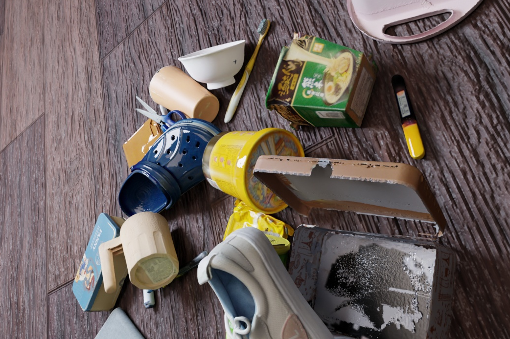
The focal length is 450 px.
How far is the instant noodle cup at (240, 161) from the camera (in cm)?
65.2
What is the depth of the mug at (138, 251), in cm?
73.8
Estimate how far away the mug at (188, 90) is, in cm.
80.9
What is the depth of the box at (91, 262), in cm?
83.2
